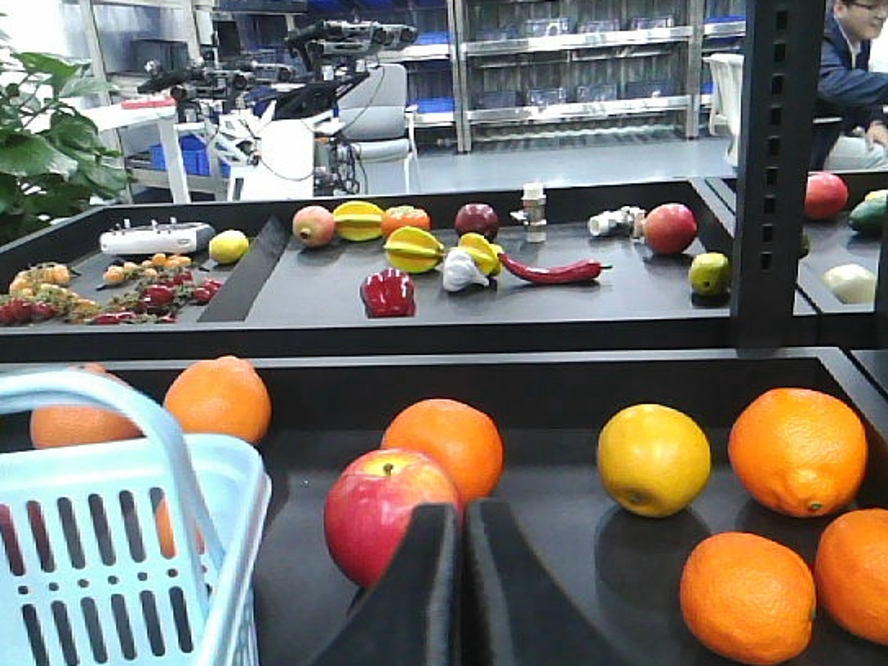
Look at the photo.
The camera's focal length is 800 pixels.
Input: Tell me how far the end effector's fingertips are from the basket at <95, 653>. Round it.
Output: around 45 cm
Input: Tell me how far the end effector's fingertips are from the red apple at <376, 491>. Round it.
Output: around 43 cm
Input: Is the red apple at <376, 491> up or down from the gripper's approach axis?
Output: down
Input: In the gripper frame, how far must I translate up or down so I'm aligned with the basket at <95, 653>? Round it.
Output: down by 26 cm
